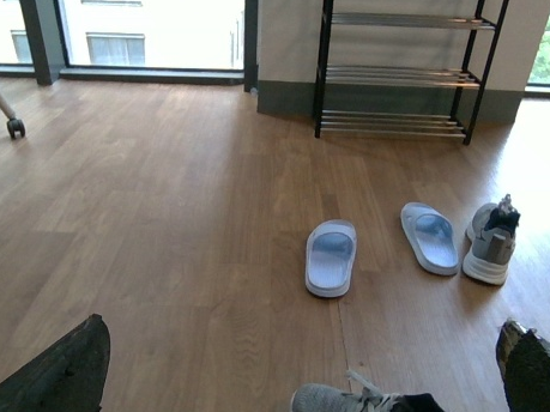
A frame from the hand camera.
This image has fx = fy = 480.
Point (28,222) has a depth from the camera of 1064 millimetres.
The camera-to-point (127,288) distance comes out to 861 millimetres.
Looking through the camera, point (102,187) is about 1225 millimetres away.
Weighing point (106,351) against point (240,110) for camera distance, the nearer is point (106,351).
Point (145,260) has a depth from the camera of 940 millimetres.
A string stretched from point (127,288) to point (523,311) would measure 713 millimetres.
